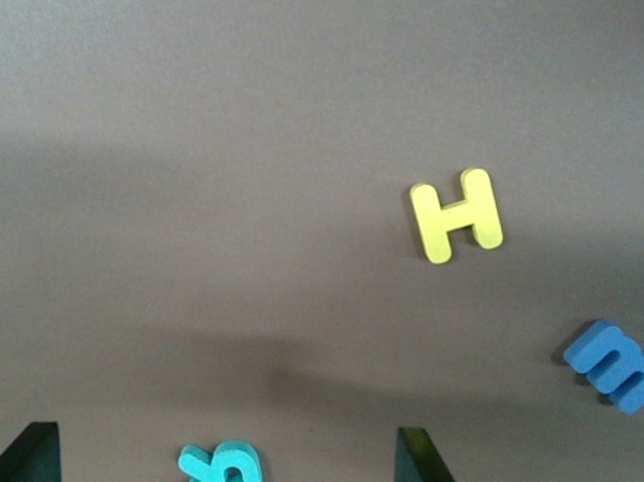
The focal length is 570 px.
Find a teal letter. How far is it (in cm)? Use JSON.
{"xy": [222, 472], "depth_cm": 24.8}
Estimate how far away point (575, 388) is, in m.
0.239
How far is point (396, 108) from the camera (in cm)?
21.8
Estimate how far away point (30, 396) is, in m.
0.253
